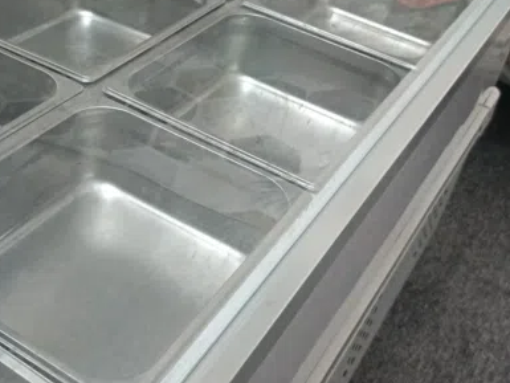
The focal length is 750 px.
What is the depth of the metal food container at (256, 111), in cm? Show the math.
Edge pixels: (108, 92), (403, 74)
Physical span ≈ 37.0 cm
Apparent span = √((403 − 108)² + (92 − 74)²) = 296 px
Distance from the camera = focal length × physical span / apparent span = 750 × 37.0 / 296 = 93.8 cm
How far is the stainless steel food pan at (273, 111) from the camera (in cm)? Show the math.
Edge pixels: (108, 92), (403, 74)
Physical span ≈ 37.0 cm
Apparent span = √((403 − 108)² + (92 − 74)²) = 296 px
Distance from the camera = focal length × physical span / apparent span = 750 × 37.0 / 296 = 93.8 cm
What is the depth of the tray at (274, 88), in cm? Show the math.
Edge pixels: (107, 92), (403, 73)
Physical span ≈ 37.1 cm
Apparent span = √((403 − 107)² + (92 − 73)²) = 297 px
Distance from the camera = focal length × physical span / apparent span = 750 × 37.1 / 297 = 93.7 cm
